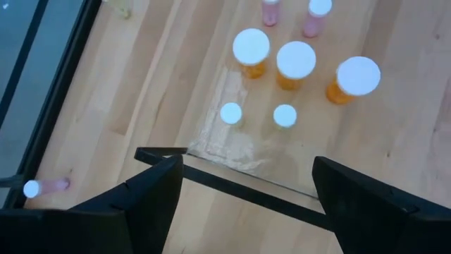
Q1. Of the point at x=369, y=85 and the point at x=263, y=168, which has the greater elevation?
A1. The point at x=369, y=85

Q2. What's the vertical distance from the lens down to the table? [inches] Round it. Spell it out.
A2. Fifteen inches

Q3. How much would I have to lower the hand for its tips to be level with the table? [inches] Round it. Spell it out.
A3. Ten inches

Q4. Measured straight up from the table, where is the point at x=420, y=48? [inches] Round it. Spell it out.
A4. Zero inches

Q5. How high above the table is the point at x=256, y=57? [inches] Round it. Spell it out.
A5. Four inches

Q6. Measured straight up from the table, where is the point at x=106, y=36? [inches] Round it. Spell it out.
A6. Zero inches

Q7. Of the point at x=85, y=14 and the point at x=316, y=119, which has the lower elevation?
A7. The point at x=85, y=14

